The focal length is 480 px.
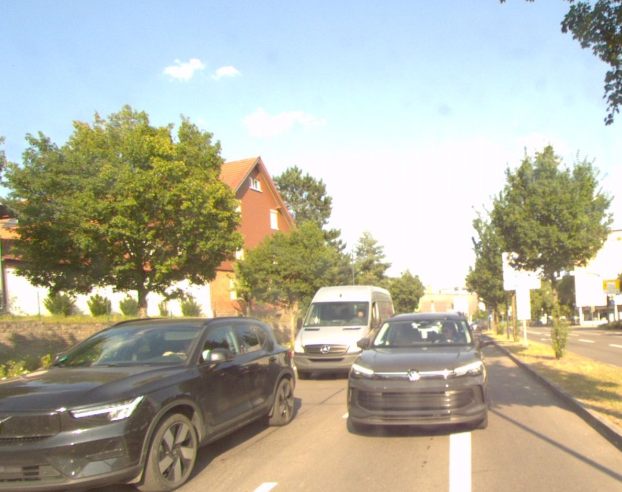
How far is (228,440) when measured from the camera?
570cm

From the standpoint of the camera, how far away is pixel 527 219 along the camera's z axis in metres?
11.9

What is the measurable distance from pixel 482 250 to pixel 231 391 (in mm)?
22677

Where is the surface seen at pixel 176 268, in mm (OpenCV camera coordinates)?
(-4454, 928, 19491)

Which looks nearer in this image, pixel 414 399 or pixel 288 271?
pixel 414 399

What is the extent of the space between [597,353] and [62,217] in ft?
62.5

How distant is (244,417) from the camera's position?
6.18m

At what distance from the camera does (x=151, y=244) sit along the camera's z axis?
19539 mm

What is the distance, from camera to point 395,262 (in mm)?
52639

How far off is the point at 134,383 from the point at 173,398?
1.65 feet

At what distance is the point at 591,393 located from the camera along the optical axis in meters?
7.47

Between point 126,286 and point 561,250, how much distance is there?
1427 centimetres

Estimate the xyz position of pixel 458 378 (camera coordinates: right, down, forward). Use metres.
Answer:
(1.73, 1.55, 5.32)

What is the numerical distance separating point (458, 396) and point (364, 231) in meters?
50.0

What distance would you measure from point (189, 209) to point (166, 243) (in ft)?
7.06

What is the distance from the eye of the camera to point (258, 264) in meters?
27.1

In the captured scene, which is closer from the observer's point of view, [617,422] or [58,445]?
[58,445]

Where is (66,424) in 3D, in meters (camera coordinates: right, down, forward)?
(-1.81, 1.42, 4.27)

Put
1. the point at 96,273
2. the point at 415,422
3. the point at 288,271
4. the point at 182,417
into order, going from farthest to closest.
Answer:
the point at 288,271 → the point at 96,273 → the point at 415,422 → the point at 182,417

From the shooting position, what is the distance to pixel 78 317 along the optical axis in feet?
90.5

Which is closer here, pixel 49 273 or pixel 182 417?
pixel 182 417

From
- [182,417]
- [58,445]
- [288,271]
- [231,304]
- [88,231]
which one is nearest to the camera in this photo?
[58,445]

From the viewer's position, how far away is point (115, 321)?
27315 mm
